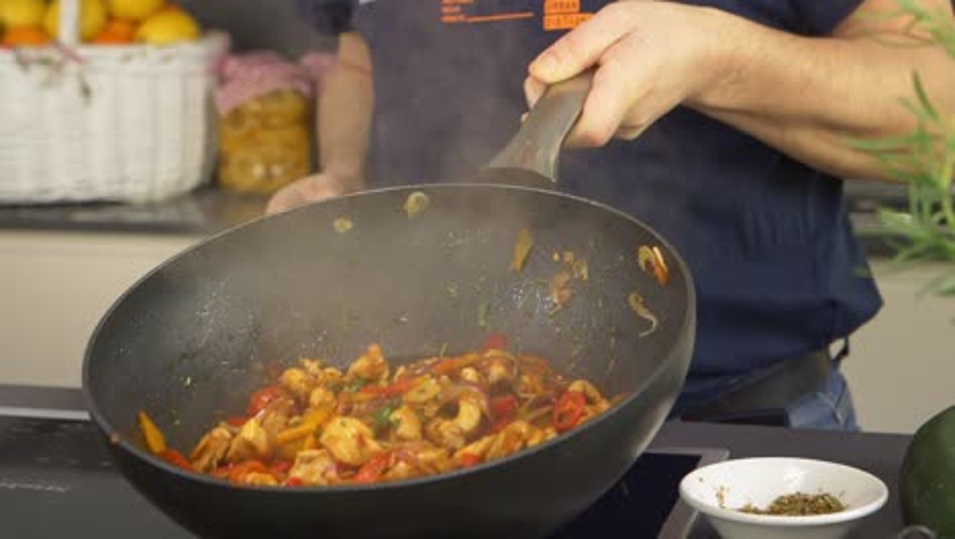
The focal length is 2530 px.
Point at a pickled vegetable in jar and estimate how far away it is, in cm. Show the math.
Location: (264, 123)
Endpoints: (260, 192), (270, 54)
Apparent span = √((270 - 260)² + (192 - 54)²) = 138 px
Real span ≈ 12.7 cm
Distance from the camera = focal length × real span / apparent span = 2530 × 12.7 / 138 = 232.8 cm
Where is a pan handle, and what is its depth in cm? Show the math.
Location: (545, 129)
Endpoints: (513, 168), (588, 72)
Apparent span = √((588 - 513)² + (168 - 72)²) = 122 px
Real span ≈ 6.4 cm
Distance from the camera = focal length × real span / apparent span = 2530 × 6.4 / 122 = 132.7 cm
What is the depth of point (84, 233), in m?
2.286
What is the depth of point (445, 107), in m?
1.653
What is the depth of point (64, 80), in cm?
223.3
